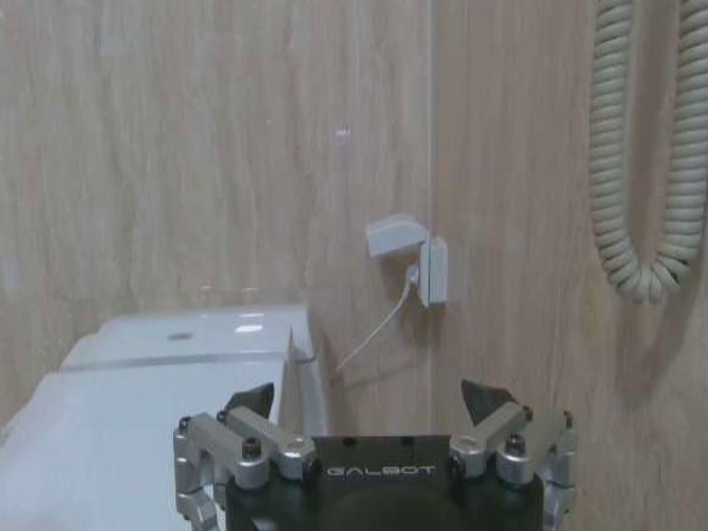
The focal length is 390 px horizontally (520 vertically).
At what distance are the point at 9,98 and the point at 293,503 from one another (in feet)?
3.56

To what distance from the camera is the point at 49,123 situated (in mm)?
854

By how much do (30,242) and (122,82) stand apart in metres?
0.35

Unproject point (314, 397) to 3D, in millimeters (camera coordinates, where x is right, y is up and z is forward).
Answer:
(-75, -184, 727)

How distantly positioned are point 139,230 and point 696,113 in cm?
94.5

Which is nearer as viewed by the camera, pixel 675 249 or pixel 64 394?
pixel 675 249

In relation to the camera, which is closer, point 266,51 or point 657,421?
point 657,421

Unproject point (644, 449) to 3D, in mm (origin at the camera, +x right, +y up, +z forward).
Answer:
(204, -97, 270)

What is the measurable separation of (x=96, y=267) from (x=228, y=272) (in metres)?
0.30

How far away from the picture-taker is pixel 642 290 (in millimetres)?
236

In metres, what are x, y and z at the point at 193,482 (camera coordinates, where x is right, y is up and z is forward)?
(-0.065, -0.065, 0.156)

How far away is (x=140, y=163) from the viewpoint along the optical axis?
33.86 inches

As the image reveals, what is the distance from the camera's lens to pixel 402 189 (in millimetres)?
888

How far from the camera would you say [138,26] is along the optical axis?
838mm

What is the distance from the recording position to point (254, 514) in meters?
0.12

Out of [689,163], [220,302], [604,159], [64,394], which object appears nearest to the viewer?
[689,163]

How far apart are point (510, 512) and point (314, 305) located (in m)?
0.80

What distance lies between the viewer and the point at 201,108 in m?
0.85

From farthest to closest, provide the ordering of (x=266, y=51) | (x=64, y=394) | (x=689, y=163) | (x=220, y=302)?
1. (x=220, y=302)
2. (x=266, y=51)
3. (x=64, y=394)
4. (x=689, y=163)

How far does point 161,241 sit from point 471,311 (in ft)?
2.24

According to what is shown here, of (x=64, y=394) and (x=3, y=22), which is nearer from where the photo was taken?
(x=64, y=394)

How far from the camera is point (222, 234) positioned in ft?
2.91

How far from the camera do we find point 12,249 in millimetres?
882
